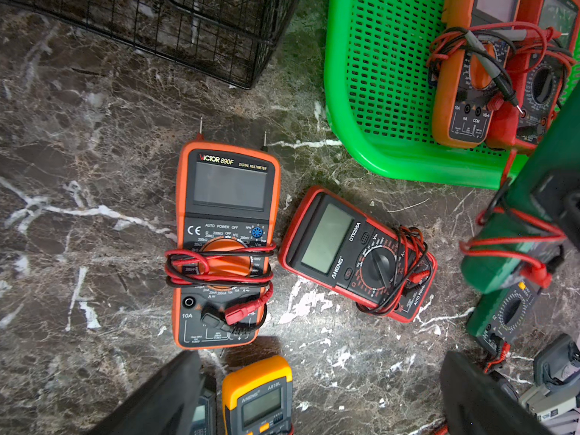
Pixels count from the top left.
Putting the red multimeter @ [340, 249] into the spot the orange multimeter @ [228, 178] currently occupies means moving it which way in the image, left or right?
Left
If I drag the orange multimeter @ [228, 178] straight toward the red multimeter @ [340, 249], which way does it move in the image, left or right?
Right
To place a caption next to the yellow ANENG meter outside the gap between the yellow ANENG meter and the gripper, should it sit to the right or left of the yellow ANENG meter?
Left
